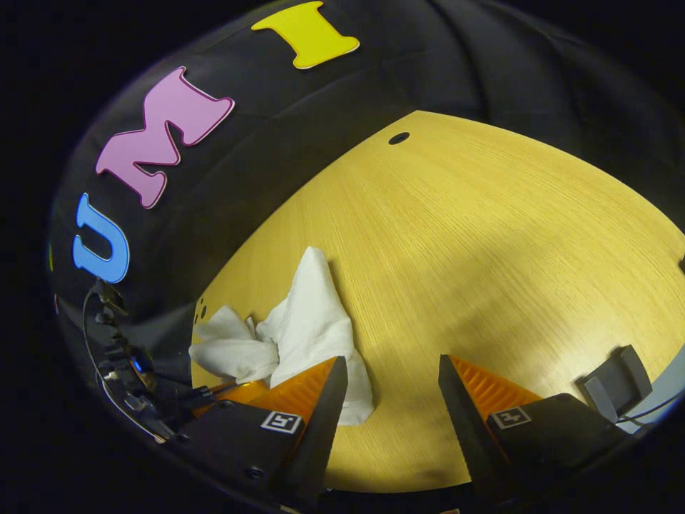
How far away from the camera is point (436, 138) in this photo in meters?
0.356

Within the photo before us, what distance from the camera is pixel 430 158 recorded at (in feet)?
1.092

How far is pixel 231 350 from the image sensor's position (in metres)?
0.275

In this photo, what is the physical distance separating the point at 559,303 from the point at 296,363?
10.87 inches

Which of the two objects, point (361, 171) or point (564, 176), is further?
point (361, 171)

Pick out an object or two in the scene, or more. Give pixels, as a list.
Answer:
- clamp [611, 378]

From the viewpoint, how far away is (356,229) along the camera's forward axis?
0.350 m

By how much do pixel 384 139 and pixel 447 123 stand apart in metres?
0.160

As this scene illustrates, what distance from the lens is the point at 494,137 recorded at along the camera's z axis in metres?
0.264

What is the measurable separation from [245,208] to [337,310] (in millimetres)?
481

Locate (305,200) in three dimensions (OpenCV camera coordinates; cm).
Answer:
(-9.5, -15.8, 54.9)

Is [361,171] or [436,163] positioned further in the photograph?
[361,171]

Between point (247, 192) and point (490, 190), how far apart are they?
1.797ft

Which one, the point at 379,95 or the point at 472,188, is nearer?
the point at 472,188

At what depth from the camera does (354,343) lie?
240 mm

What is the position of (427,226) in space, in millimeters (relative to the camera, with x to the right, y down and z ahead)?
(101, -42, 260)

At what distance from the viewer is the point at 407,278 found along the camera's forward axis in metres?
0.241

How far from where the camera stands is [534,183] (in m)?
0.185
